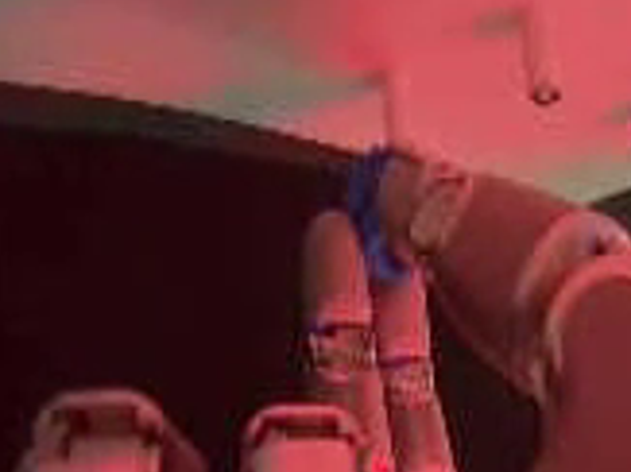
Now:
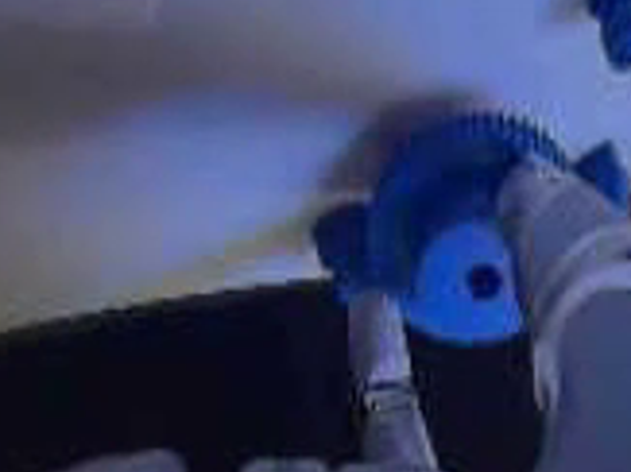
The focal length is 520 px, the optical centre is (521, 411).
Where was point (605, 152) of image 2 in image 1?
out of view
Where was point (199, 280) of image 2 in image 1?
[206, 93]
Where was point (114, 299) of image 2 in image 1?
[97, 81]
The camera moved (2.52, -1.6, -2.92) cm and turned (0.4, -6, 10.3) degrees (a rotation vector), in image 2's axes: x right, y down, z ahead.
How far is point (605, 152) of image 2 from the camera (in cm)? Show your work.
Same point in image 1: out of view, so can't triangulate
Depth ≈ 18.6 cm
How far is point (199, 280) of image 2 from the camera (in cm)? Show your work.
Same point in image 1: (206, 93)
Lens distortion: too large to triangulate
Depth ≈ 14.8 cm
